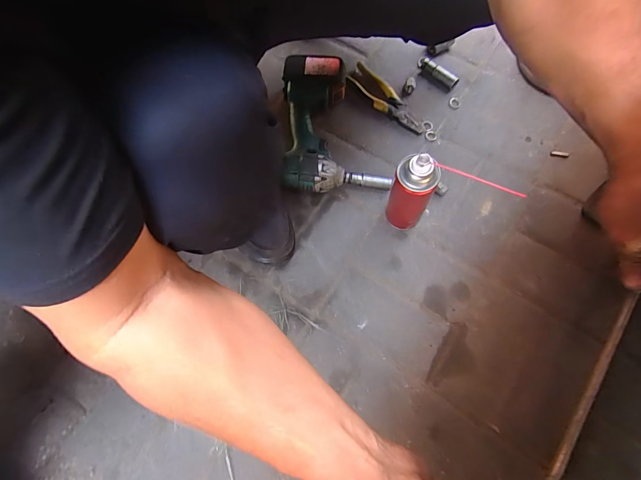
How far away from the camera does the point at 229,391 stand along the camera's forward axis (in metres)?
0.223

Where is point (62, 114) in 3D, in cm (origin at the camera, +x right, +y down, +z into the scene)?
(-10.9, -5.3, 14.5)

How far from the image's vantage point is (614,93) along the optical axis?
0.882 feet

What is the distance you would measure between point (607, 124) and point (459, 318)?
0.332m

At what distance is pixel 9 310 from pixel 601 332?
3.008ft

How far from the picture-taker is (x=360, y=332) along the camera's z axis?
53.3 centimetres

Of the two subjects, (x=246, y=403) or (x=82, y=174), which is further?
(x=246, y=403)

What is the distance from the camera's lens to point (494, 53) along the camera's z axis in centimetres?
69.8

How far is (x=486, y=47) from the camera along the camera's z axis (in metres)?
0.706

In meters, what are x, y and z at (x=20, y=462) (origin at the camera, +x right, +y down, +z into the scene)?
(-0.420, 0.312, 0.482)

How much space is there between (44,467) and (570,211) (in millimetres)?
892

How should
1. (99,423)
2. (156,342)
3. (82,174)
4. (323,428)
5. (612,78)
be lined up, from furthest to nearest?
1. (99,423)
2. (612,78)
3. (323,428)
4. (156,342)
5. (82,174)

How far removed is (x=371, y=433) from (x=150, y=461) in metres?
0.398

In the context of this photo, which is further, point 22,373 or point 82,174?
point 22,373

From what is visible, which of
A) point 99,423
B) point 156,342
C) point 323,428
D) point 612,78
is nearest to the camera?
point 156,342

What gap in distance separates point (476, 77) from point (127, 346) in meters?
0.744

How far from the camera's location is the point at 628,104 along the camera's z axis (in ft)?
0.877

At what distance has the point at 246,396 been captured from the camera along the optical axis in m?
0.227

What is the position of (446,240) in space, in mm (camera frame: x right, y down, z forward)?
(209, 1, 572)

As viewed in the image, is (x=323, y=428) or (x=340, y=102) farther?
(x=340, y=102)

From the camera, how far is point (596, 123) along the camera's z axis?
29.1 cm

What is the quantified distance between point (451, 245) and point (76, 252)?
1.720 ft

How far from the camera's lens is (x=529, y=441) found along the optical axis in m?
0.477
